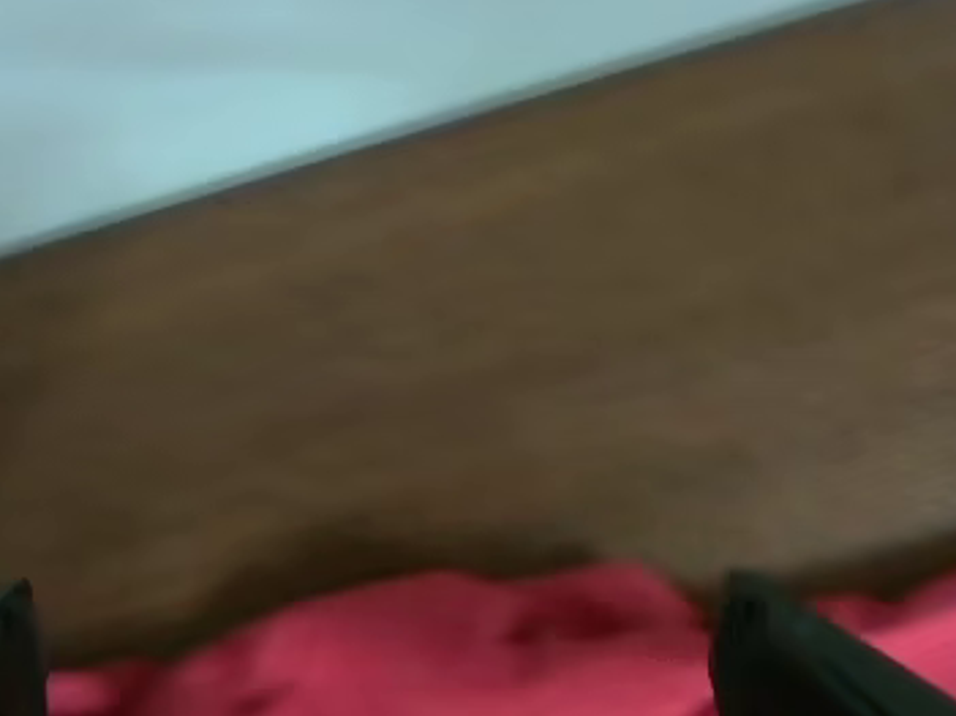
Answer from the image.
lateral move to align with the red cloth at [439, 684] - 0.5 in right.
fingertip advance needed to reach the red cloth at [439, 684] - 2.9 in.
